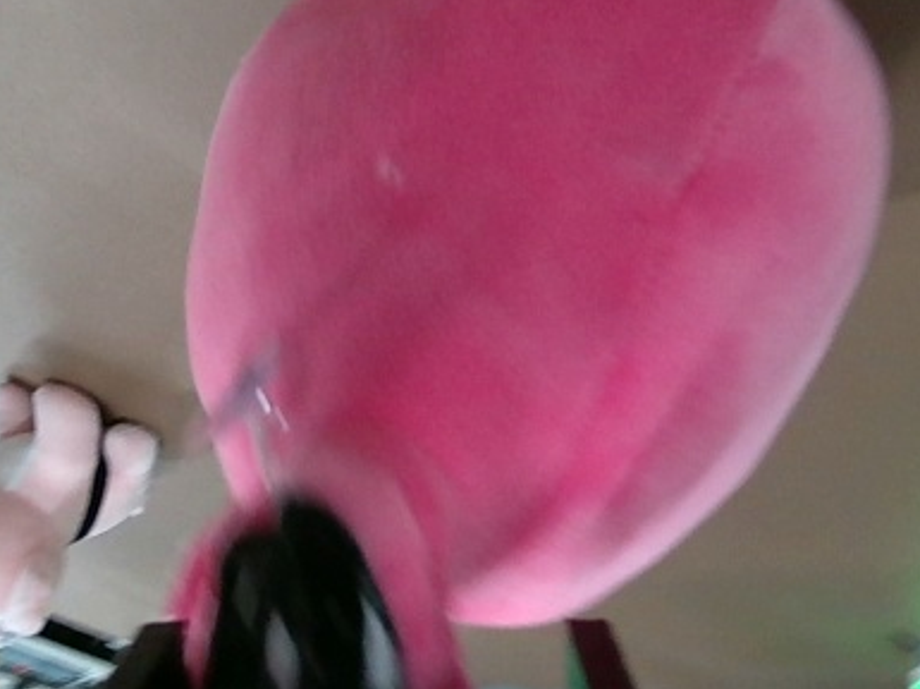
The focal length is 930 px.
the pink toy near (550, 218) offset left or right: Right by 28 mm.
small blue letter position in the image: Not in this picture.
